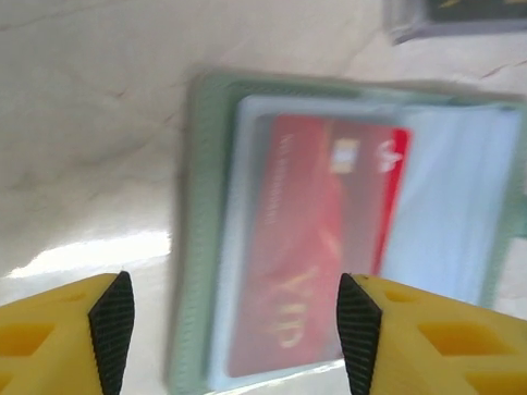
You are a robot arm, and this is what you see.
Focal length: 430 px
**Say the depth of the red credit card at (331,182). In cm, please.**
13.6

